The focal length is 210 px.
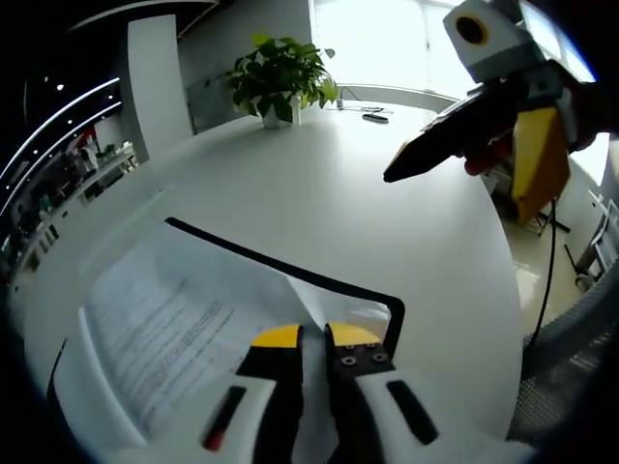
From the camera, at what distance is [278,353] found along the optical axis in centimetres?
7.6

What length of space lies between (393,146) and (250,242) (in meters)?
0.370

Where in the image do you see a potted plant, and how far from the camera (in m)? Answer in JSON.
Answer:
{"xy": [280, 72], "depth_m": 0.421}

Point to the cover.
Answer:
(290, 272)

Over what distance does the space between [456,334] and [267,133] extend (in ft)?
2.103

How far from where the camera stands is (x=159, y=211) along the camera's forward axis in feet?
0.899

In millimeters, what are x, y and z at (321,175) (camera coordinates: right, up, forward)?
(13, 85, 300)

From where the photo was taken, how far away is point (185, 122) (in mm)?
2064

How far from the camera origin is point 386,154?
361 mm

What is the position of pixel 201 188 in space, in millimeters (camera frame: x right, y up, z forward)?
(-192, 74, 311)

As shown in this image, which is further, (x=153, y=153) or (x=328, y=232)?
(x=153, y=153)

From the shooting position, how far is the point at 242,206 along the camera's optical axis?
25.2 cm

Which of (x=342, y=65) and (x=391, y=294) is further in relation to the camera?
(x=342, y=65)

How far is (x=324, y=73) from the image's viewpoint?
511 millimetres

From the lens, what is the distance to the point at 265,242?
0.197 meters

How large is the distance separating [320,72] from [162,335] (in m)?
0.718

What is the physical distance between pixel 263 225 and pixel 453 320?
202mm

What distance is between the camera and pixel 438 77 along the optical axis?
1275 mm
